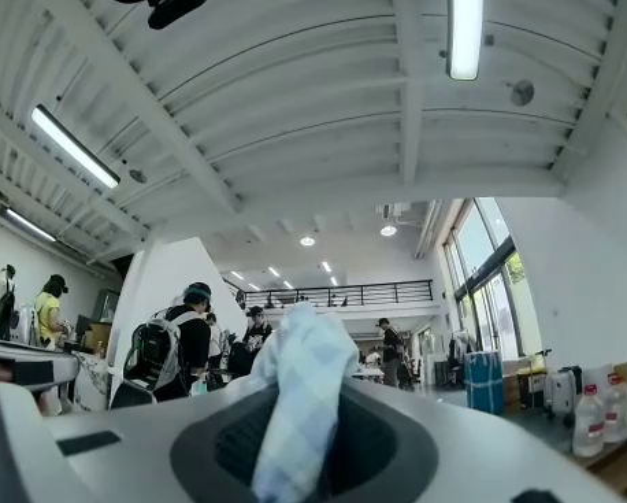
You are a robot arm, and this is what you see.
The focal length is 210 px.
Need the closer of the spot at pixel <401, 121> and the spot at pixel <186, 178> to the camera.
spot at pixel <401, 121>

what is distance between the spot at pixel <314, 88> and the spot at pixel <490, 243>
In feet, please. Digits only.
15.5

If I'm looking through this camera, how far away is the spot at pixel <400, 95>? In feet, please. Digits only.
4.6

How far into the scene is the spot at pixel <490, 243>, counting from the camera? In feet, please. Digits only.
12.6

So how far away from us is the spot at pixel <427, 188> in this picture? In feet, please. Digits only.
6.3

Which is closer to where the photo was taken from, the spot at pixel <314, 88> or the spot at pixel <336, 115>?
spot at pixel <314, 88>

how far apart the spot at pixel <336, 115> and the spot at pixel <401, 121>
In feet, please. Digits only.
1.8

